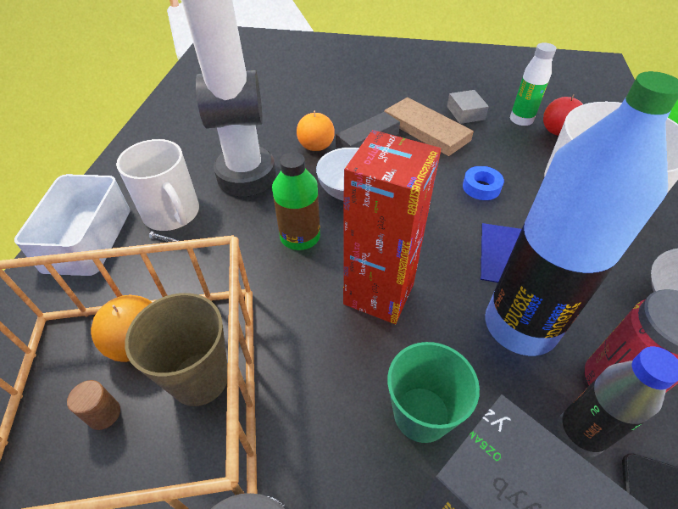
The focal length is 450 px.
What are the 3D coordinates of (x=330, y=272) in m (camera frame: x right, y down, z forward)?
(-0.011, 0.024, 0.598)

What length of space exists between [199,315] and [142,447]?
5.61 inches

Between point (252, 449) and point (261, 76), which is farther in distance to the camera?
point (261, 76)

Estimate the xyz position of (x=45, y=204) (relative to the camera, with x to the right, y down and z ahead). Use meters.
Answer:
(-0.398, -0.068, 0.610)

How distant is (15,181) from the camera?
5.532ft

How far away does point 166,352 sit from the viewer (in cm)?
48.3

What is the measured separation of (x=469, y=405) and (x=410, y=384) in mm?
81

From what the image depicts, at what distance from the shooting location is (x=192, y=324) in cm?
48.2

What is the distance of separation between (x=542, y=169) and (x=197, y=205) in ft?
1.809

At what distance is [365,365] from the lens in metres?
0.512

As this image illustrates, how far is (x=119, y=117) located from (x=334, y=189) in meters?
1.697

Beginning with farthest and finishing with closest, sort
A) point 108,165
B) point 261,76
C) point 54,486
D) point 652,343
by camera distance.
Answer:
point 261,76 → point 108,165 → point 54,486 → point 652,343

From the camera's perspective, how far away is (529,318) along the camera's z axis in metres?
0.470

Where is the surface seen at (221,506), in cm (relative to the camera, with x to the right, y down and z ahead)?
(-8.4, 18.1, 32.3)

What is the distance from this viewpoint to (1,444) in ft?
1.469

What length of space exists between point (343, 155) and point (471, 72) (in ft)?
1.371

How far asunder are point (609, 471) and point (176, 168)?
599mm

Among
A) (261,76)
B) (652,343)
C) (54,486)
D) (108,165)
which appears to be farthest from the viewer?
(261,76)

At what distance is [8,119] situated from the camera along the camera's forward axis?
1.956m

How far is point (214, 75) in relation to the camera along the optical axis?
55.2 cm

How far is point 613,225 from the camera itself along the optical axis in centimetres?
35.4

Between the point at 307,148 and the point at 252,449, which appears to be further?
the point at 307,148
